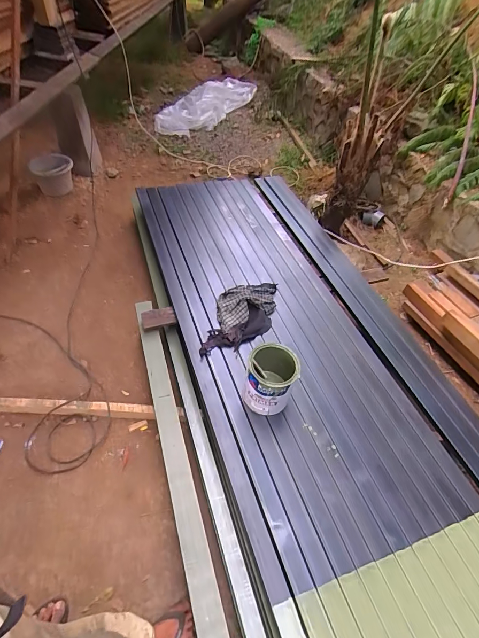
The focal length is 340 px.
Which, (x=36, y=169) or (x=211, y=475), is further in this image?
(x=36, y=169)

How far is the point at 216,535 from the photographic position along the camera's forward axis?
107.6 centimetres

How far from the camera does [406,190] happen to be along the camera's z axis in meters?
2.509

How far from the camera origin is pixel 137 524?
1176 millimetres

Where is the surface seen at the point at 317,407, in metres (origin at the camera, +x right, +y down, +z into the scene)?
(0.277, 0.315, 1.215)

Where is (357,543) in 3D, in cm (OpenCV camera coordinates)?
(32.8, 62.5, 95.3)

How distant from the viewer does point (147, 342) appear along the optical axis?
143.4 cm

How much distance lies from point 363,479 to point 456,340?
94.1 centimetres

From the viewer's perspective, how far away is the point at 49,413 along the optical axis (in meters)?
1.377

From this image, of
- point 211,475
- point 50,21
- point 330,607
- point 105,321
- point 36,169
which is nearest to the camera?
point 330,607

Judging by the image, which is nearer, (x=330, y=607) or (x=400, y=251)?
(x=330, y=607)

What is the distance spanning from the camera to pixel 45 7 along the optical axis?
1.835 metres

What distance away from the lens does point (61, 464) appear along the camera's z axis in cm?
127.9

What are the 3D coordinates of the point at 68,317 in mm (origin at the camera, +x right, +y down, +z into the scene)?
(-903, -10, 1813)

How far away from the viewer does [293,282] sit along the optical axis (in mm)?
1624

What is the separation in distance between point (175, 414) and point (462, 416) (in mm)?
1202

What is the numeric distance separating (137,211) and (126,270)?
528mm

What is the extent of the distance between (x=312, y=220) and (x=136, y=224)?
1.178 meters

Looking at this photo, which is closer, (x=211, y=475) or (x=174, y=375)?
(x=211, y=475)

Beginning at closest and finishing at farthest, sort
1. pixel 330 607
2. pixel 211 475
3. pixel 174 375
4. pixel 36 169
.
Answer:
pixel 330 607 < pixel 211 475 < pixel 174 375 < pixel 36 169

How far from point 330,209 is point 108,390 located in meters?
1.731

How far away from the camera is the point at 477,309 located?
5.958ft

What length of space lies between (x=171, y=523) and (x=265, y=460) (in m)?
0.422
